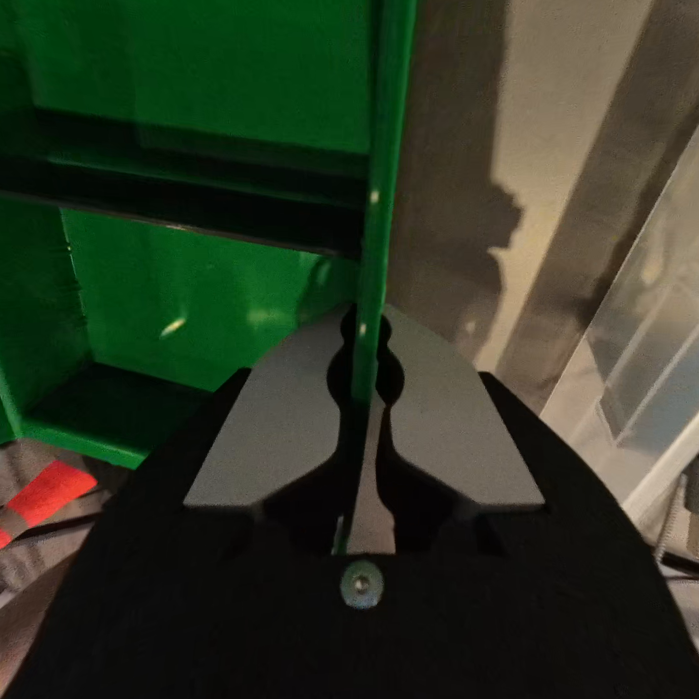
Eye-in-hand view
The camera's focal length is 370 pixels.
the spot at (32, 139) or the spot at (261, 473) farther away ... the spot at (32, 139)
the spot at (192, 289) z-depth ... 0.203 m
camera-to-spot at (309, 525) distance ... 0.077 m
